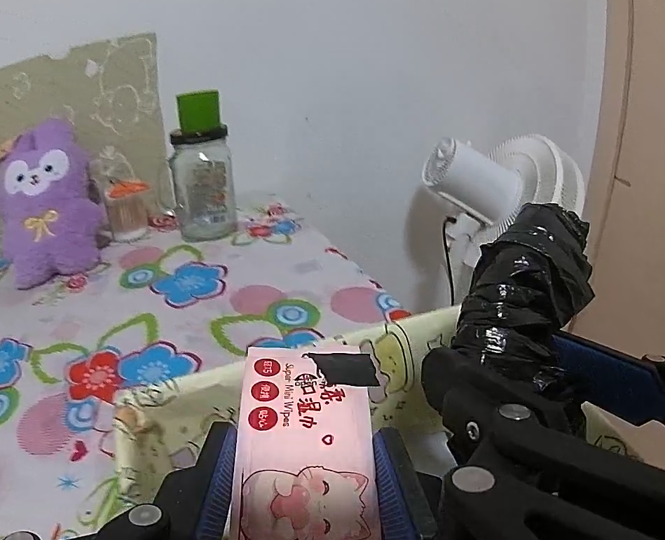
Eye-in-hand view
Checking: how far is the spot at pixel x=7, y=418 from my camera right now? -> 259 mm.
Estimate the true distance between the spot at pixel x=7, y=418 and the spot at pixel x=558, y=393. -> 368 mm.
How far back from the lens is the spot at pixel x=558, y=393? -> 112 mm.
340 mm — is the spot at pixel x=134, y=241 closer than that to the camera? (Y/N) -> N.
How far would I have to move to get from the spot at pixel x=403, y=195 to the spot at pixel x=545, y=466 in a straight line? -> 793 mm.
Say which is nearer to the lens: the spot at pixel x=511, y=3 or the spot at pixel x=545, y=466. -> The spot at pixel x=545, y=466.
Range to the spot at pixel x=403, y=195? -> 831 mm.
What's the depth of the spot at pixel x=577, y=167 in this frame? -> 646 mm.
